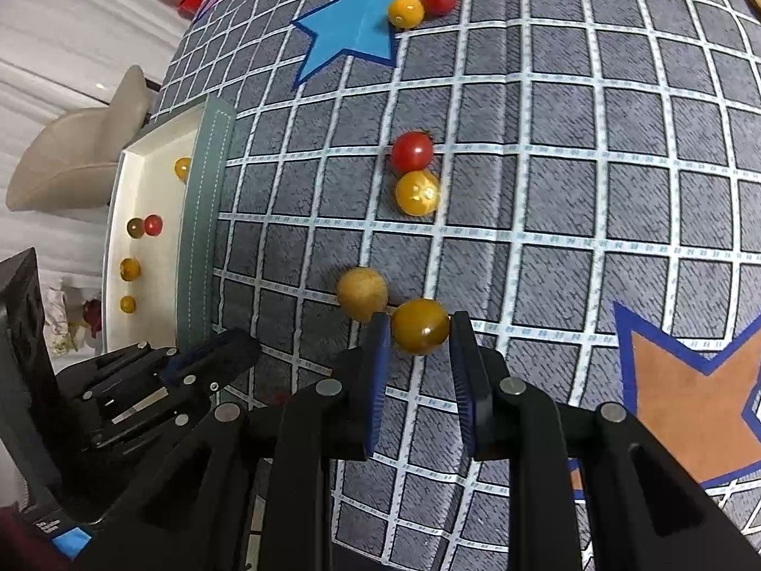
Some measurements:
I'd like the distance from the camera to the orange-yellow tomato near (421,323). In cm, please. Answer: approx. 12 centimetres
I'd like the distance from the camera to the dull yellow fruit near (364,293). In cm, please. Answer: approx. 16 centimetres
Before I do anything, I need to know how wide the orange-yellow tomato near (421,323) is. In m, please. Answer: approx. 0.02 metres
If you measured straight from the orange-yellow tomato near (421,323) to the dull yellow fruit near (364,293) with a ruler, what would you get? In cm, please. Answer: approx. 5 centimetres
